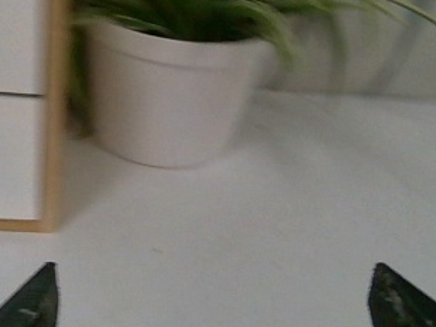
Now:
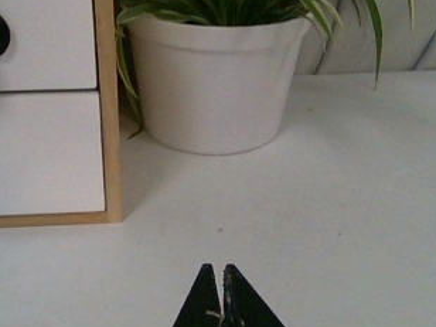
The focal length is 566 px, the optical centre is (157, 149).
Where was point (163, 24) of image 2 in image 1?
[120, 31]
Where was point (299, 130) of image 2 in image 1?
[249, 150]
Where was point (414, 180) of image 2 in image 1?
[355, 214]
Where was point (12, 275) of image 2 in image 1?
out of view
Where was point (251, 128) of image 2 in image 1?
[200, 144]
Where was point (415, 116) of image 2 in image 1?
[364, 147]
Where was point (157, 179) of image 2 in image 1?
[98, 187]
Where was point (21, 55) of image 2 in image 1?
out of view
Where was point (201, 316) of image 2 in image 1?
on the gripper
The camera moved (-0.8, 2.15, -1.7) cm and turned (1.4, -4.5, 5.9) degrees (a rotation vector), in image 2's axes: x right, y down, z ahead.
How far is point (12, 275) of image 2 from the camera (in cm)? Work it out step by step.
In image 1: out of view, so can't triangulate
Depth by eye: about 40.0 cm
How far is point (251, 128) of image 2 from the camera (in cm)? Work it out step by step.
In image 1: (200, 144)
Lens distortion: small
Without the rotation = (200, 144) rotated by (-1.4, 4.5, -5.9) degrees = (245, 151)
Disparity in y = 151 - 128 = 23 px
Pixels from centre = 151 - 149 = 2 px
Depth = (focal length * move down - pixels from centre * move ahead) / disparity = (566 * 2.15 - 2 * (-1.7)) / 23 = (1216.9 - (-3.4)) / 23 = 1220.3 / 23 = 53.1 cm
